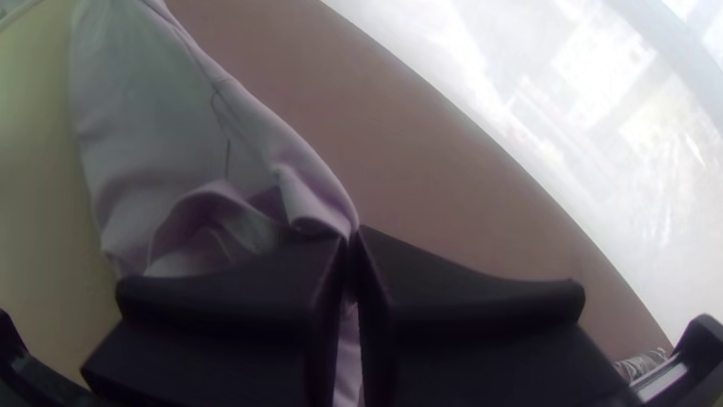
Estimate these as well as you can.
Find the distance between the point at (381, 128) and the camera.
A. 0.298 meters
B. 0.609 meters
A
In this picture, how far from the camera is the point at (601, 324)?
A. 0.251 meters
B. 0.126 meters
A
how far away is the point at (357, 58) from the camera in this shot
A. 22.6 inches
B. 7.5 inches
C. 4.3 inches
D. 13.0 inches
D
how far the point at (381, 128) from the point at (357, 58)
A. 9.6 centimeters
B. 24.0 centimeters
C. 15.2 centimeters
A
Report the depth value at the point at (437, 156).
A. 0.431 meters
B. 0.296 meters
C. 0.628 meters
B
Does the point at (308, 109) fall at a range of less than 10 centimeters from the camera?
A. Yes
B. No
B
